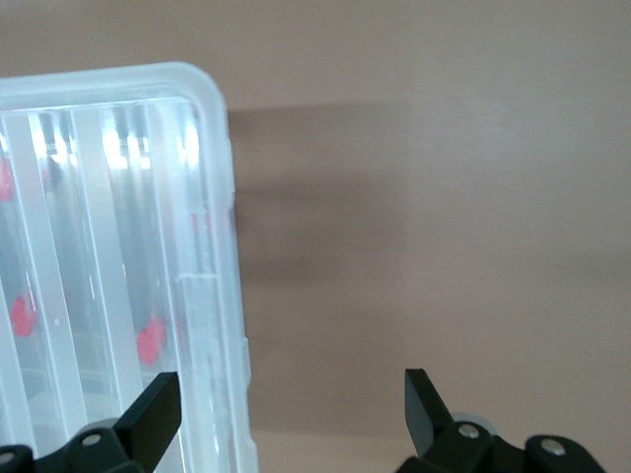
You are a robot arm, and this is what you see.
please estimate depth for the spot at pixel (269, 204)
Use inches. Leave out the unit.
17.7
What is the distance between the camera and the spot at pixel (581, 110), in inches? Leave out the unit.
15.1
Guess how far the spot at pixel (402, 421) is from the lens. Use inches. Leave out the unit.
19.0
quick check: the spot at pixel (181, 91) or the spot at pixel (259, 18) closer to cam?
spot at pixel (181, 91)
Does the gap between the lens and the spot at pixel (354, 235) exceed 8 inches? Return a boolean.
true
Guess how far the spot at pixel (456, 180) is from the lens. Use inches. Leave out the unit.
16.4
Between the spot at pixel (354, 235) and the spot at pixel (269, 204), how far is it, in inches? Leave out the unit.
4.2
